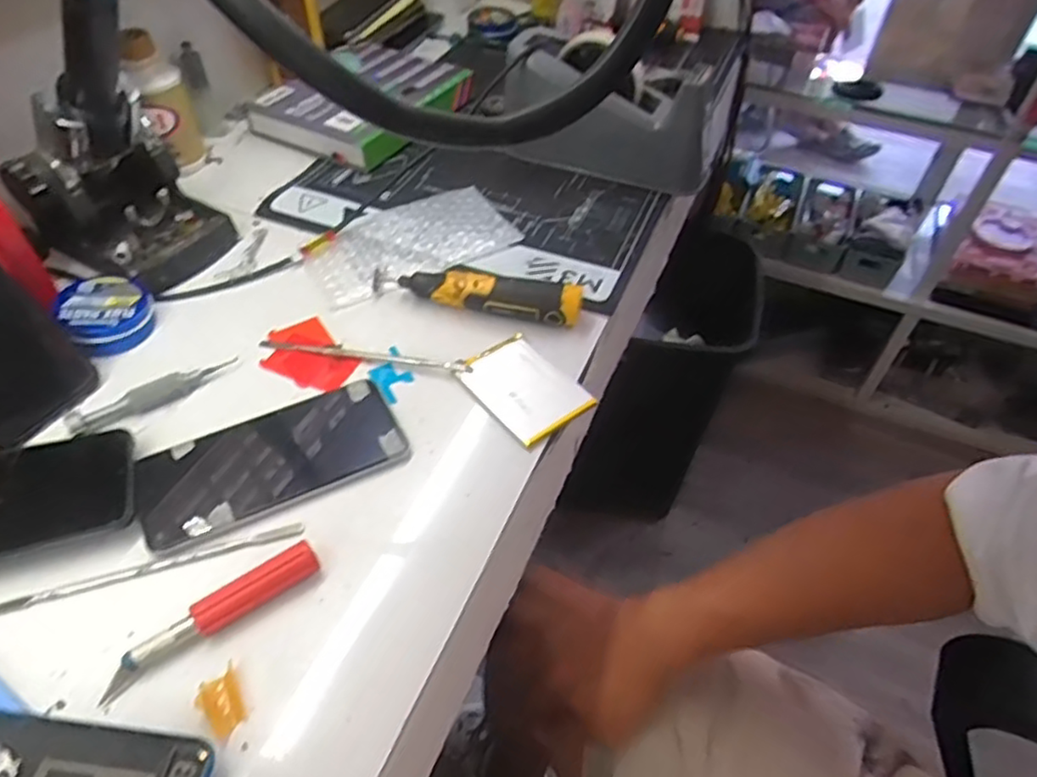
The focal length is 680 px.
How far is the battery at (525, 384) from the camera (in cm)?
47.2
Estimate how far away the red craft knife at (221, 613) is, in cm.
35.4
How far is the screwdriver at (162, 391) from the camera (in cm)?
45.6
